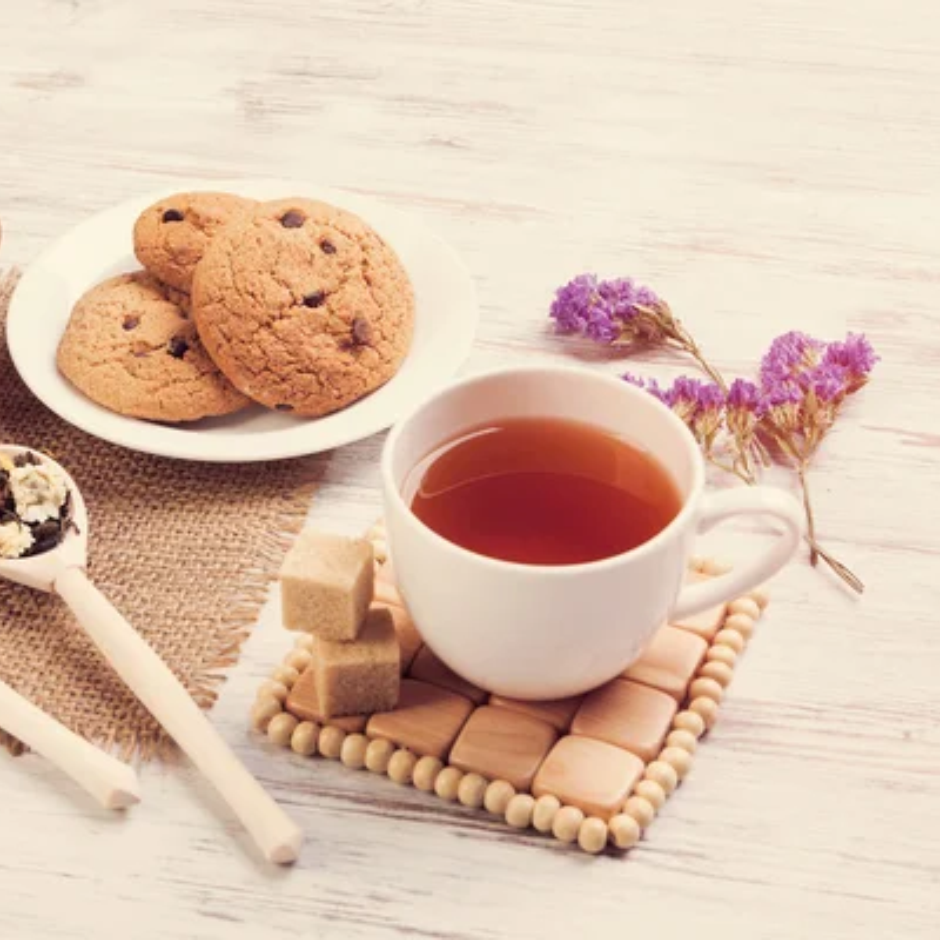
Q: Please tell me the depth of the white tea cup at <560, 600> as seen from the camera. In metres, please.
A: Somewhere near 0.73 metres.
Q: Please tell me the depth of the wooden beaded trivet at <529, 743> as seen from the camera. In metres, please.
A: Somewhere near 0.77 metres.
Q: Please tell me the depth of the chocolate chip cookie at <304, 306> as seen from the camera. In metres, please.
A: Somewhere near 0.88 metres.
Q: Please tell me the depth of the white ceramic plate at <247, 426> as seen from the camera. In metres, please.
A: Somewhere near 0.90 metres.
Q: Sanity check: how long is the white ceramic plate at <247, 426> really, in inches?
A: 6 inches.
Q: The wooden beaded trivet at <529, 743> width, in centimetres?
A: My estimate is 13 centimetres.
